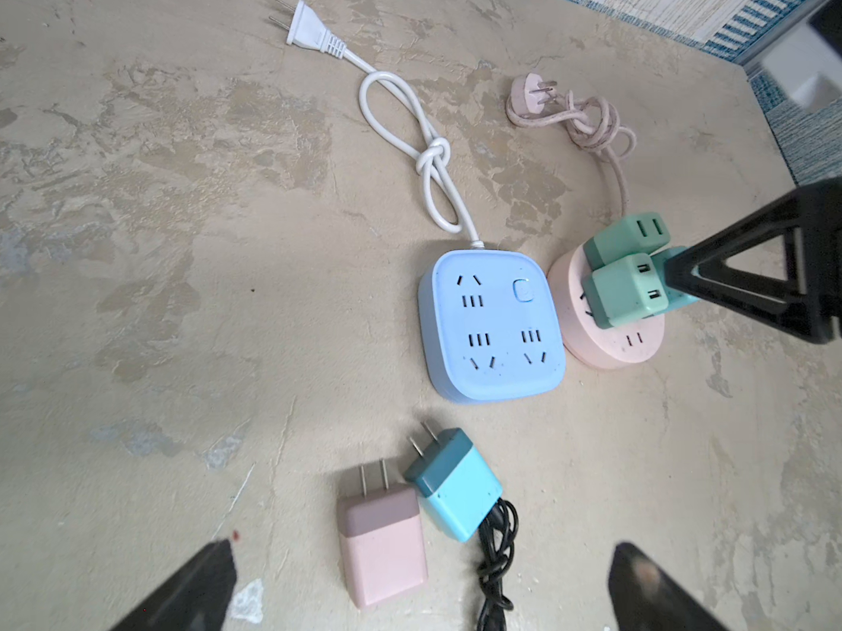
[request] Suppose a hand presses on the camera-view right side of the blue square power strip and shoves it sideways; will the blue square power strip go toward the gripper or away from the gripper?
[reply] toward the gripper
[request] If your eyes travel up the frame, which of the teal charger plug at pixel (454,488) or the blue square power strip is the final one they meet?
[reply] the blue square power strip
